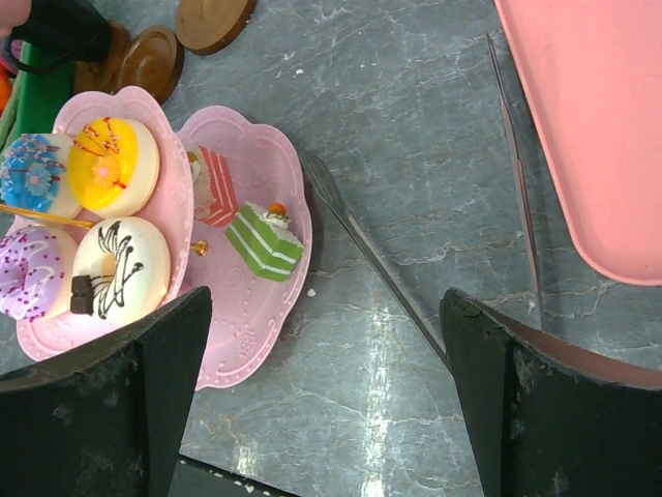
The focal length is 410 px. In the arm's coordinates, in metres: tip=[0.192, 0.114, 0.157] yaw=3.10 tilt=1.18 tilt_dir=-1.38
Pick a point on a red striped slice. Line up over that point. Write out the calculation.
Red striped slice: at (212, 186)
Going straight down, the gripper lands at: (428, 318)
Error right in the picture ≈ -0.169 m
Error up in the picture ≈ 0.116 m
Picture right, in the arm's axes = (cos(yaw), sin(yaw)) = (cos(3.10), sin(3.10)) = (-0.999, 0.042)
Picture up, in the arm's axes = (-sin(yaw), cos(yaw)) = (-0.042, -0.999)
Move = error right × picture right + error up × picture up = -0.169 × (-0.999, 0.042) + 0.116 × (-0.042, -0.999) = (0.164, -0.123) m
Target = tip + move = (0.192, 0.114) + (0.164, -0.123) = (0.356, -0.009) m
Length of the move = √(0.164² + (-0.123)²) = 0.205 m
Lined up to begin with (within 0.02 m)? 0.205 ≥ 0.02, so no
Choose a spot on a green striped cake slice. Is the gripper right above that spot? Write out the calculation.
Green striped cake slice: at (264, 240)
Going straight down, the gripper lands at: (428, 318)
Error right in the picture ≈ -0.108 m
Error up in the picture ≈ 0.059 m
Picture right, in the arm's axes = (cos(yaw), sin(yaw)) = (cos(3.10), sin(3.10)) = (-0.999, 0.042)
Picture up, in the arm's axes = (-sin(yaw), cos(yaw)) = (-0.042, -0.999)
Move = error right × picture right + error up × picture up = -0.108 × (-0.999, 0.042) + 0.059 × (-0.042, -0.999) = (0.105, -0.063) m
Target = tip + move = (0.192, 0.114) + (0.105, -0.063) = (0.297, 0.051) m
Length of the move = √(0.105² + (-0.063)²) = 0.122 m
Lined up (within 0.02 m)? 0.122 ≥ 0.02, so no
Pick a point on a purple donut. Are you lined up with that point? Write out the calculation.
Purple donut: at (26, 280)
Going straight down, the gripper lands at: (428, 318)
Error right in the picture ≈ -0.234 m
Error up in the picture ≈ 0.027 m
Picture right, in the arm's axes = (cos(yaw), sin(yaw)) = (cos(3.10), sin(3.10)) = (-0.999, 0.042)
Picture up, in the arm's axes = (-sin(yaw), cos(yaw)) = (-0.042, -0.999)
Move = error right × picture right + error up × picture up = -0.234 × (-0.999, 0.042) + 0.027 × (-0.042, -0.999) = (0.233, -0.037) m
Target = tip + move = (0.192, 0.114) + (0.233, -0.037) = (0.425, 0.077) m
Length of the move = √(0.233² + (-0.037)²) = 0.236 m
Lined up (within 0.02 m)? 0.236 ≥ 0.02, so no
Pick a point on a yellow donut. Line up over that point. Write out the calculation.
Yellow donut: at (114, 166)
Going straight down, the gripper lands at: (428, 318)
Error right in the picture ≈ -0.153 m
Error up in the picture ≈ 0.092 m
Picture right, in the arm's axes = (cos(yaw), sin(yaw)) = (cos(3.10), sin(3.10)) = (-0.999, 0.042)
Picture up, in the arm's axes = (-sin(yaw), cos(yaw)) = (-0.042, -0.999)
Move = error right × picture right + error up × picture up = -0.153 × (-0.999, 0.042) + 0.092 × (-0.042, -0.999) = (0.149, -0.098) m
Target = tip + move = (0.192, 0.114) + (0.149, -0.098) = (0.341, 0.016) m
Length of the move = √(0.149² + (-0.098)²) = 0.178 m
Lined up to begin with (within 0.02 m)? 0.178 ≥ 0.02, so no
